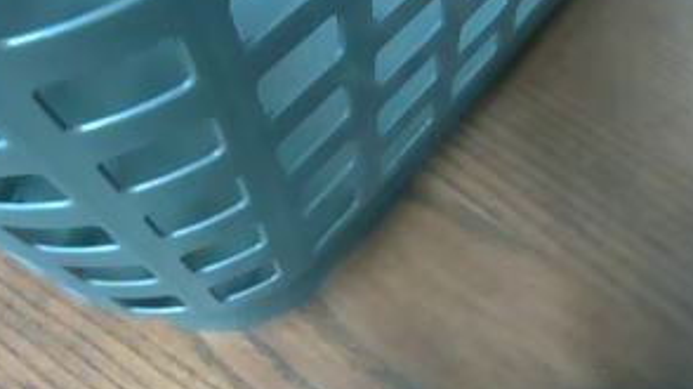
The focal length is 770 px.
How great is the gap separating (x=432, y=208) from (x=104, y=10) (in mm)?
170

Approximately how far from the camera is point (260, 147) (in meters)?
0.160

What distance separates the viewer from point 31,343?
265 millimetres

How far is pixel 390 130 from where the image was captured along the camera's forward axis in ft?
0.717

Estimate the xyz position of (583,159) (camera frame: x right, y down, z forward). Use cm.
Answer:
(8.7, -1.3, 27.3)

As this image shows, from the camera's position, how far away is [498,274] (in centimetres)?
25.4

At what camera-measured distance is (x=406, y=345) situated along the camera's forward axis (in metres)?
0.246

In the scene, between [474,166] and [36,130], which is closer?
[36,130]

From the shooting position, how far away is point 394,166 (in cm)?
24.6

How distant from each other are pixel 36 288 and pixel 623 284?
19.5 centimetres

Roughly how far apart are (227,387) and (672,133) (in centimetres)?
18.2

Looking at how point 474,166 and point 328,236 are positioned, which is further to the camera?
point 474,166

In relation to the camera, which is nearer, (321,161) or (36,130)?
(36,130)

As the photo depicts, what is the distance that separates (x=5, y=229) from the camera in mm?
181

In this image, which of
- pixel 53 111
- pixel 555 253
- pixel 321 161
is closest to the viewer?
pixel 53 111

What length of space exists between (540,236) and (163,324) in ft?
0.419

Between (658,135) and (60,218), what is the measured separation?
20.6 cm

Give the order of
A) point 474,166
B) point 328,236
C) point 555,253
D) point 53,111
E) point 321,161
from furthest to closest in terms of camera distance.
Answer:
point 474,166 → point 555,253 → point 328,236 → point 321,161 → point 53,111

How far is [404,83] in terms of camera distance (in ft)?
0.676

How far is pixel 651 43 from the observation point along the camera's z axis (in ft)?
0.976

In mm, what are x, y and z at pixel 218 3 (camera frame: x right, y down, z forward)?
(-18, -29, 123)

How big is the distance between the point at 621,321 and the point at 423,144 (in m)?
0.088

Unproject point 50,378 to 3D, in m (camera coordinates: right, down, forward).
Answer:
(-0.090, 0.058, 0.258)
